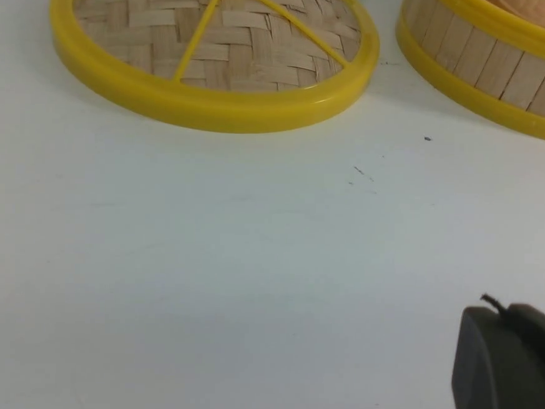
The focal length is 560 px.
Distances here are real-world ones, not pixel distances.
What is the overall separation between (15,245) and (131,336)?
7.2 cm

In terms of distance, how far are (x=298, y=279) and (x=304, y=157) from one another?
0.09 meters

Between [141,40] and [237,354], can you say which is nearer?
[237,354]

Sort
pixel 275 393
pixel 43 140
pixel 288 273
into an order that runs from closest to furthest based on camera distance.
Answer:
pixel 275 393 < pixel 288 273 < pixel 43 140

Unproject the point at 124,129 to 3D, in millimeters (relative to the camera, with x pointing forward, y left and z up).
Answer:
(325, 85, 43)

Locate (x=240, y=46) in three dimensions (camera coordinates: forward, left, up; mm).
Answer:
(347, 20, 97)

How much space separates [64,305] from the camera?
241mm

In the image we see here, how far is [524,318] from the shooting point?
107 millimetres

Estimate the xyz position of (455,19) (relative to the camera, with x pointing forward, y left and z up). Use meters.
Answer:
(0.375, -0.121, 0.123)

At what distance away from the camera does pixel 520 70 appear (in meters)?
0.36

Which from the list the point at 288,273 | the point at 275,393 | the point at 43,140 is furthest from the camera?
the point at 43,140

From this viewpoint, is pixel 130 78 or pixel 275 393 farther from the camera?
pixel 130 78

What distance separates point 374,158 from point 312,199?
0.06m

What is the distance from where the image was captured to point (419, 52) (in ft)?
1.35

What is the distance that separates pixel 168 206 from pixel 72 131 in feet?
0.25

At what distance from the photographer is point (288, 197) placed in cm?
30.7

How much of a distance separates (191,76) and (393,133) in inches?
5.21

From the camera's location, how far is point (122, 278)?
0.25 metres

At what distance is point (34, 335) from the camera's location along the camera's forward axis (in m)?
0.23

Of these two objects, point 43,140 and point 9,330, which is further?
point 43,140

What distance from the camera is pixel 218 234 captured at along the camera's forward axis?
0.920ft

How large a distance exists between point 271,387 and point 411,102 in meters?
0.24

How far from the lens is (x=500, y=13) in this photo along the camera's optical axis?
13.79 inches
